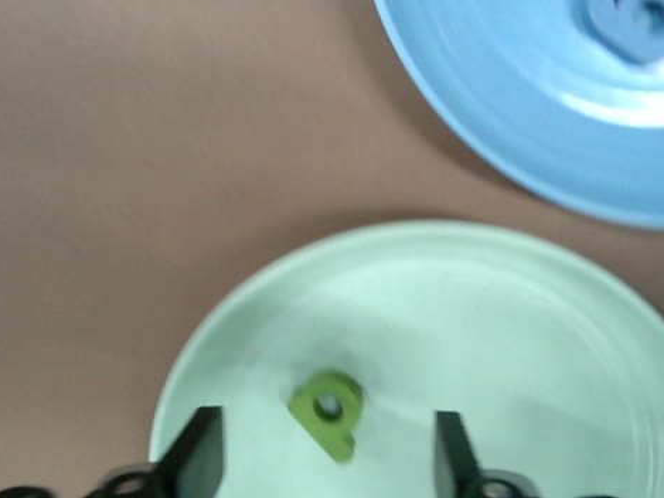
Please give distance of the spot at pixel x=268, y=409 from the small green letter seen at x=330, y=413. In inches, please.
About 0.9 in, straight-line.
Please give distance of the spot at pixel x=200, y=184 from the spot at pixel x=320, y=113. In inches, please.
About 2.0 in, straight-line.
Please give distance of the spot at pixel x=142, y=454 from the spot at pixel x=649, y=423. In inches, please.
About 7.6 in, straight-line.
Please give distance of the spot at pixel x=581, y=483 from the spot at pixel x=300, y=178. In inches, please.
About 5.9 in, straight-line.
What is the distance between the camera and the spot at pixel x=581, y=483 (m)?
Depth: 0.197 m.
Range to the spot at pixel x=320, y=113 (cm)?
That's 18.8 cm.
